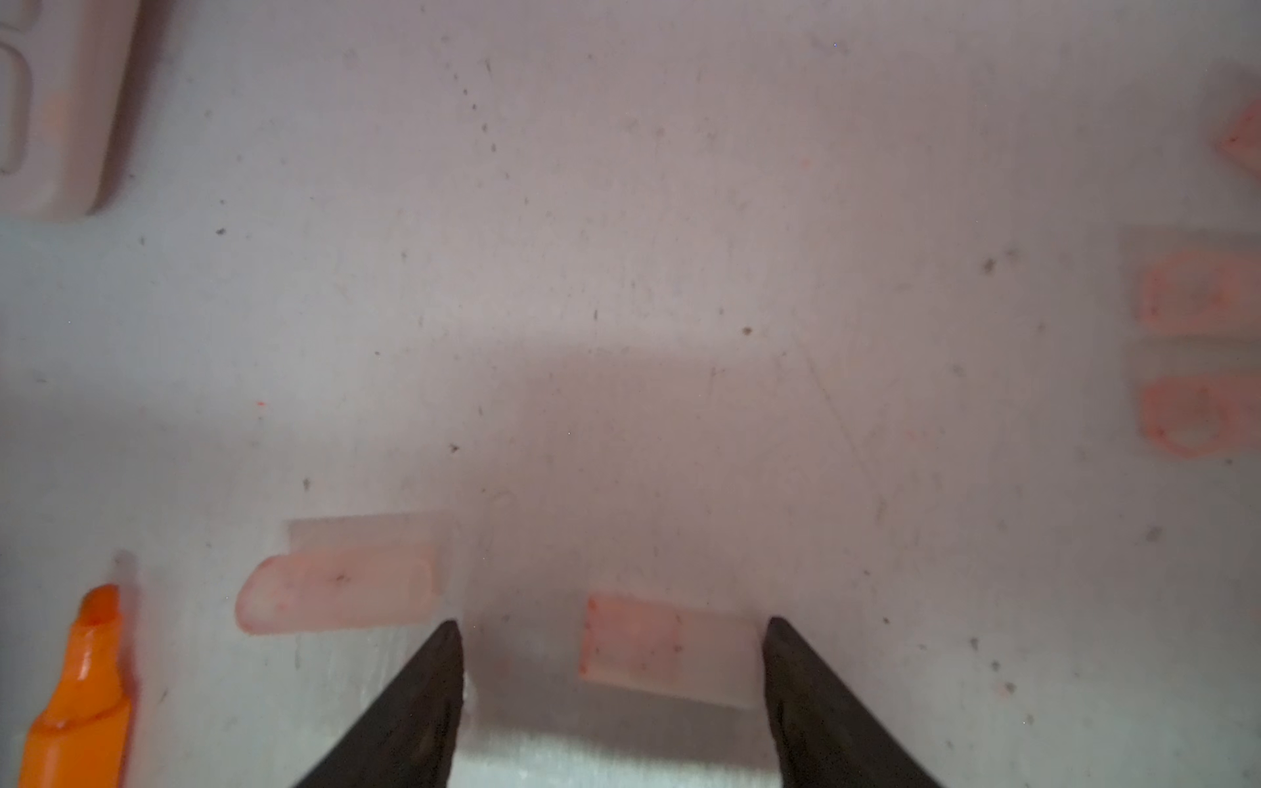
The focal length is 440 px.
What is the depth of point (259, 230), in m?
0.101
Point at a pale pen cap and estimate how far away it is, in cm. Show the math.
Pixel: (666, 651)
Edges: (667, 696), (682, 607)
Span in the image = sqrt((682 - 667)^2 + (696 - 607)^2) = 90 px
Actual span: about 1.9 cm
Distance = focal length * actual span / span in the image = 440 * 1.9 / 90 = 9.3 cm
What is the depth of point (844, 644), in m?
0.097
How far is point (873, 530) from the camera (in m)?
0.097
